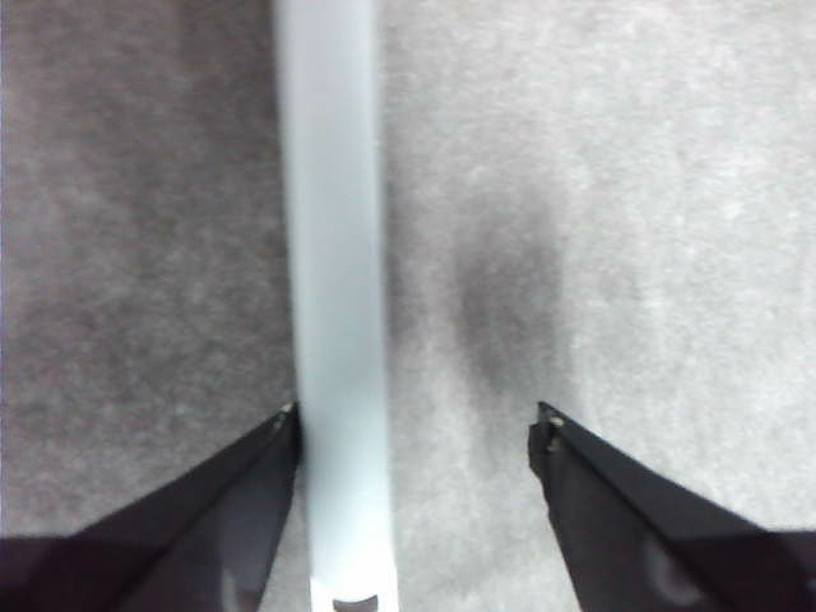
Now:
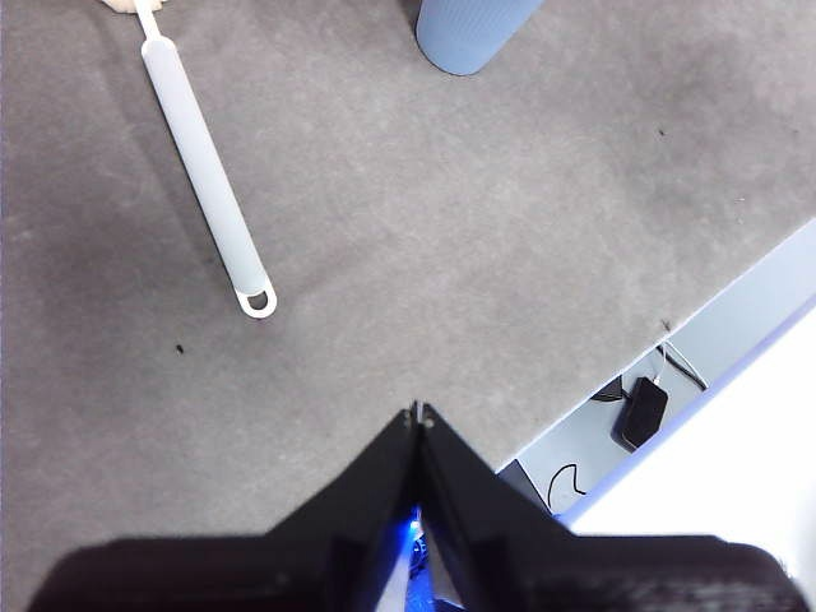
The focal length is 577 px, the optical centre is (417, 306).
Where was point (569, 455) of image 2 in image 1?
hidden
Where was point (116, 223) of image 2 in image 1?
[88, 336]
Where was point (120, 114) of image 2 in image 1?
[178, 39]
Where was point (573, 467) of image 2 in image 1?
hidden
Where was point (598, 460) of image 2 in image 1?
hidden
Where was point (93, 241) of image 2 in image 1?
[19, 373]
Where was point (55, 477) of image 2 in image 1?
out of view
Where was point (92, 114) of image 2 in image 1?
[108, 21]
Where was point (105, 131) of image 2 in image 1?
[127, 79]
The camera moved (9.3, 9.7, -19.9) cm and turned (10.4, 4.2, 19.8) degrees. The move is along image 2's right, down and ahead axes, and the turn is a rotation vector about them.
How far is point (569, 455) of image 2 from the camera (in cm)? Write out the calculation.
Same point in image 1: hidden, so can't triangulate
Estimated depth ≈ 118.9 cm
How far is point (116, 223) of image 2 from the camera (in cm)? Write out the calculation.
Same point in image 1: (88, 336)
Lens distortion: small
Corrected for the turn = (88, 336) rotated by (-10.4, -4.2, -19.8) degrees = (65, 575)
Parallax in y = 575 - 223 = 352 px
Pixels from centre = 575 - 306 = 269 px
Depth = (focal length · move down - pixels from centre · move ahead) / parallax = (577 · 9.7 - 269 · (-19.9)) / 352 = (5596.9 - (-5353.1)) / 352 = 10950 / 352 = 31.1 cm
